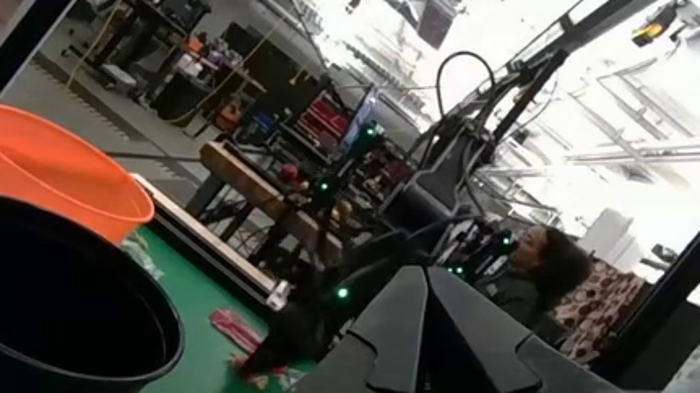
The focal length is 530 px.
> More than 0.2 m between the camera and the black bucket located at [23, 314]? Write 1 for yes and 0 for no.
1
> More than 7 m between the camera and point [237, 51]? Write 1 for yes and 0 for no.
0
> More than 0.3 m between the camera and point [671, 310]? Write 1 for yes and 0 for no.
1
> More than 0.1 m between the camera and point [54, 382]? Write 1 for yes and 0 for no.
1
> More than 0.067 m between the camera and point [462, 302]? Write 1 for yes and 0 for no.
1
